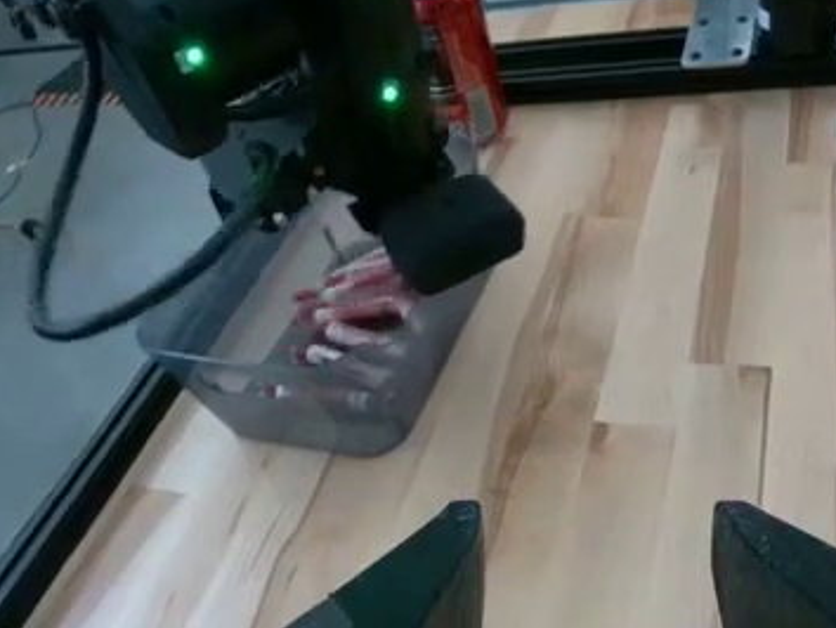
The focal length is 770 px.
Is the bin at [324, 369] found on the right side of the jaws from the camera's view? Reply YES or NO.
NO
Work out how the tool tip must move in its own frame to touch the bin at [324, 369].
109 mm to the left; 55 mm down; 249 mm forward
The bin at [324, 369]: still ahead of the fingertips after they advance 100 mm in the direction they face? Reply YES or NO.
YES
